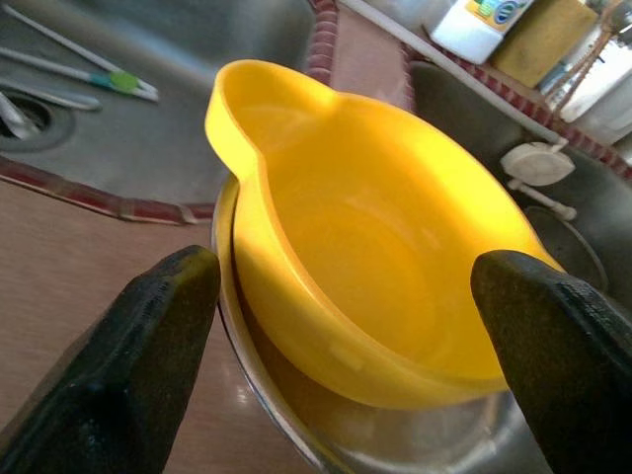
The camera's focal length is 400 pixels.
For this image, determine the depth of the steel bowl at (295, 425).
Around 8.8 cm.
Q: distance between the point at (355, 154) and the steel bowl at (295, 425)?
Around 10.9 cm.
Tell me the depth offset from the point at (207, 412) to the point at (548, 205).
Around 40.9 cm.
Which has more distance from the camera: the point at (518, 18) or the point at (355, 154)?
The point at (518, 18).
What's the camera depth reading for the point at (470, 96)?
Around 41.6 cm.
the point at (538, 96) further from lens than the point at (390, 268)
Yes.
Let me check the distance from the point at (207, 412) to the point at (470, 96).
Around 41.0 cm.
